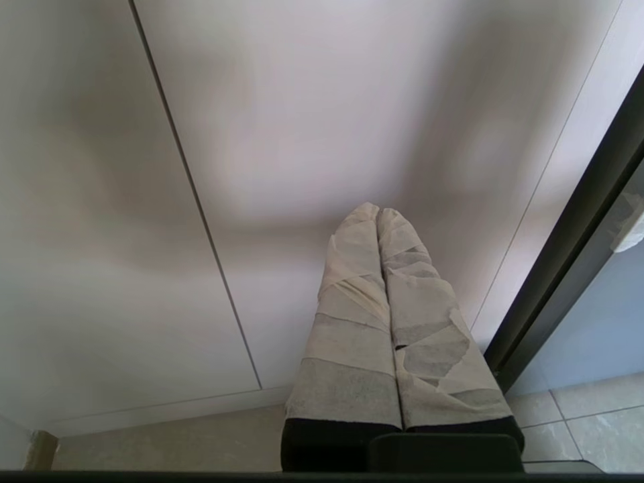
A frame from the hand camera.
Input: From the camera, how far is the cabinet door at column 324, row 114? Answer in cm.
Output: I'd say 45.5 centimetres.
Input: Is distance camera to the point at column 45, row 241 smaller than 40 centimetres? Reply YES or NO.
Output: NO
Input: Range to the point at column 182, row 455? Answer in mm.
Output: It's about 964 millimetres away.
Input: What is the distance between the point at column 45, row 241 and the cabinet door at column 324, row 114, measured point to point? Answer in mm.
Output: ~359 millimetres
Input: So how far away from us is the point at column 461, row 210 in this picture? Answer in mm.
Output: Around 616 millimetres.
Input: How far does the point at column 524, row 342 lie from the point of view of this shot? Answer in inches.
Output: Maybe 35.6 inches.
